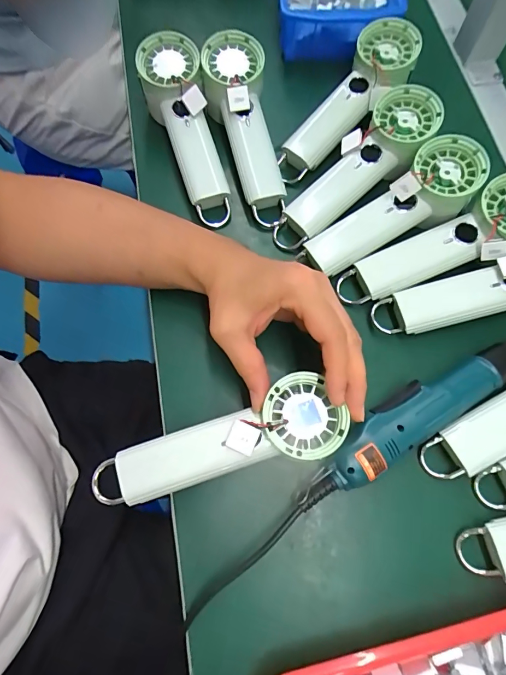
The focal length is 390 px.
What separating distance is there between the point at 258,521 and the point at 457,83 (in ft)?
1.730

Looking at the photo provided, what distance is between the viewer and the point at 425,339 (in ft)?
1.176

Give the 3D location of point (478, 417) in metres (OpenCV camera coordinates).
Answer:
(0.182, 0.065, 0.313)

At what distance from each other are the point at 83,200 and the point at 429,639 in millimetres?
433

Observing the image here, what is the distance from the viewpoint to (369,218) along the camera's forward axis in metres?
0.363

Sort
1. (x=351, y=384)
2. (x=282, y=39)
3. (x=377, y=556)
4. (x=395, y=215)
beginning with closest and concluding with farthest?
(x=351, y=384) → (x=377, y=556) → (x=395, y=215) → (x=282, y=39)

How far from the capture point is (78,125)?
26.03 inches

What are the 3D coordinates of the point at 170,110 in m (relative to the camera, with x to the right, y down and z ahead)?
(-0.084, -0.230, 0.392)

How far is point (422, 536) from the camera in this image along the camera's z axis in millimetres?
311

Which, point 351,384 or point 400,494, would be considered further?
point 400,494

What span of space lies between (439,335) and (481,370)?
5.0 cm

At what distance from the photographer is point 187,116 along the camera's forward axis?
0.388m

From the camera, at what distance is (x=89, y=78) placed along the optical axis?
617 millimetres

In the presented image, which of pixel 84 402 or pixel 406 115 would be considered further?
pixel 84 402

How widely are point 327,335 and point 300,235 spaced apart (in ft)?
0.507

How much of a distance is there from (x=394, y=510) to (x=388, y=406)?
86 millimetres

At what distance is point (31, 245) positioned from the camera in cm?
34.9

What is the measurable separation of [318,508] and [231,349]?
0.486ft

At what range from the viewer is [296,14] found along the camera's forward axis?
0.412 metres

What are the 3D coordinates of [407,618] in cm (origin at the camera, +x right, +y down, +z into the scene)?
(11.5, 20.9, 28.8)

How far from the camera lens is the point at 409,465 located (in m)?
0.322

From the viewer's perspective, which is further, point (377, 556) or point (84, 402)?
point (84, 402)

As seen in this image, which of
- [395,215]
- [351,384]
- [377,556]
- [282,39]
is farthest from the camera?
[282,39]
